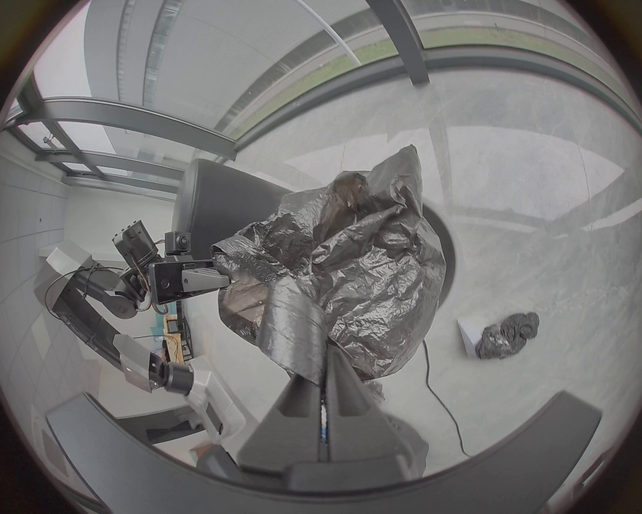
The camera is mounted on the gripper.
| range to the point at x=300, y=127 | 75.4 cm |
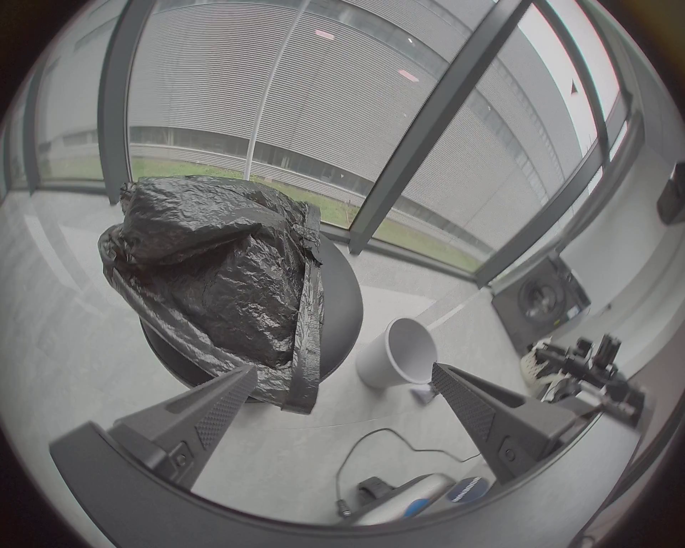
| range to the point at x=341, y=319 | 25.0 cm |
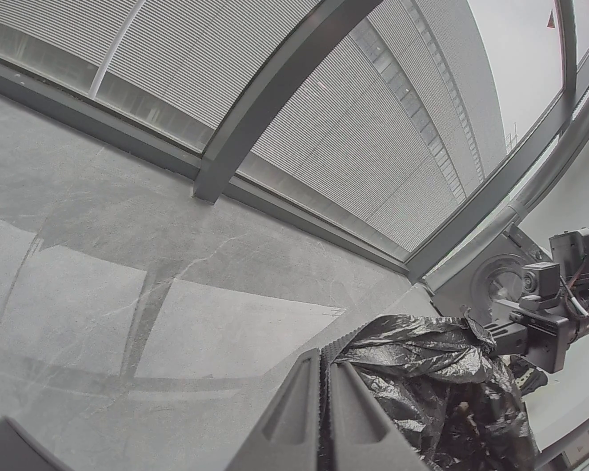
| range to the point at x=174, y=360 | 27.0 cm |
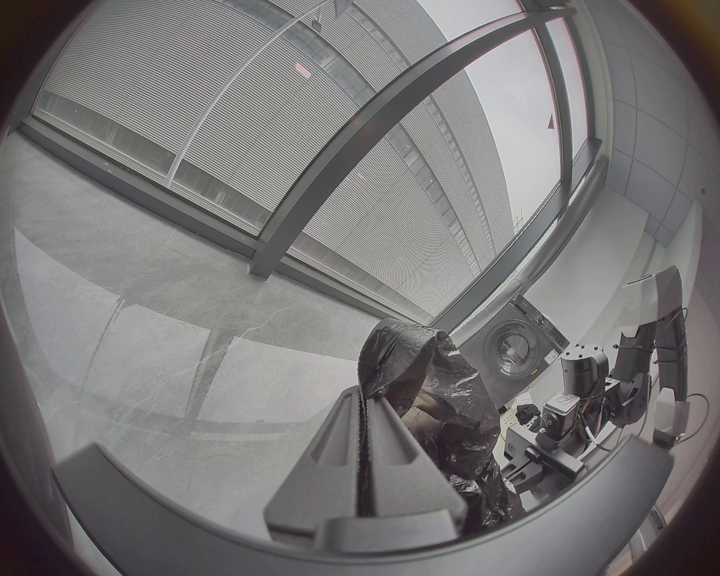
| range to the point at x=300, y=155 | 52.8 cm |
